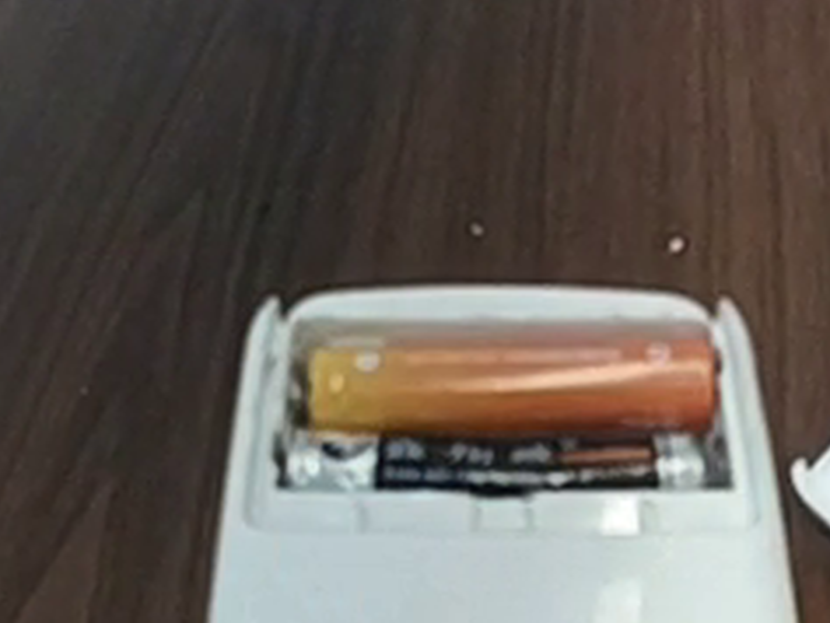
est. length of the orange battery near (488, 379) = 0.042 m
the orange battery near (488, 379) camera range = 0.119 m
